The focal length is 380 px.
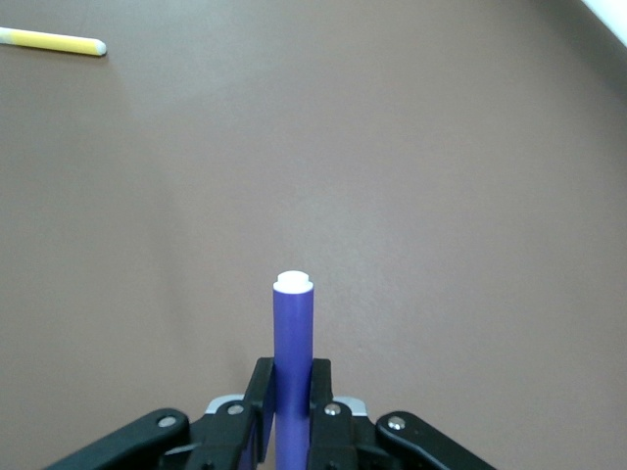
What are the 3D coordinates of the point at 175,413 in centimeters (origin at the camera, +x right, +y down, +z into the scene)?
(-4.3, 5.3, 11.4)

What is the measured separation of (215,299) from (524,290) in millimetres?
279

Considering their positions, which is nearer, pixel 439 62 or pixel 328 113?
pixel 328 113

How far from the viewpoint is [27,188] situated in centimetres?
36.0

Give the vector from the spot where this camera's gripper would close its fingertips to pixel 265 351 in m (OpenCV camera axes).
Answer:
(-0.032, 0.032, 0.156)

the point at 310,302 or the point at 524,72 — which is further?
the point at 524,72

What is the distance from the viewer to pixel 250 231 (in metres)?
0.354

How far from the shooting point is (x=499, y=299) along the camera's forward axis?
34.1 centimetres

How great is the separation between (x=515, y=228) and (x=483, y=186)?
0.051m

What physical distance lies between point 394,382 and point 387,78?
1.023 ft

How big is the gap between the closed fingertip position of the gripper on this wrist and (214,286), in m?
0.191

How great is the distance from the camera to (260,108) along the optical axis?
397 millimetres

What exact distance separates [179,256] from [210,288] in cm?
4.2

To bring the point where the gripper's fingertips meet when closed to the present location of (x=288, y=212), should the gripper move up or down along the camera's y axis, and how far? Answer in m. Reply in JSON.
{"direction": "up", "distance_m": 0.087}

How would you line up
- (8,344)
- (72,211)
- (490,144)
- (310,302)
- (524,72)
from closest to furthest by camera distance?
(310,302) < (8,344) < (72,211) < (490,144) < (524,72)

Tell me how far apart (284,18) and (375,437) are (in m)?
0.457

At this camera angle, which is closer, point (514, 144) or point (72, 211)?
point (72, 211)

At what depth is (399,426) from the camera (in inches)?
4.21

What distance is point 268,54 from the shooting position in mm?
420

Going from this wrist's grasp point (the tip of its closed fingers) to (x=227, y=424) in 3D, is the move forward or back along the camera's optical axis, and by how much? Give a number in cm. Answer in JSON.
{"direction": "back", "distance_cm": 5.4}

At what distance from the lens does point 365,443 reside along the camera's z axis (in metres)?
0.109

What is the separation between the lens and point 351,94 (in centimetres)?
40.6

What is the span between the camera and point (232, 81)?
40.6 cm

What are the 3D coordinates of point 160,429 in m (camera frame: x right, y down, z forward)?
(-0.044, 0.053, 0.106)

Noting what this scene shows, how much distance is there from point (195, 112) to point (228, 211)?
119 millimetres

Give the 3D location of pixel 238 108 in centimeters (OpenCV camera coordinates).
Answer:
(-8.2, -13.7, 39.6)

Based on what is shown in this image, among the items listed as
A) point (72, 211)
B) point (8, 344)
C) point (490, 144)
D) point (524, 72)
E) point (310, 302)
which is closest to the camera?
point (310, 302)
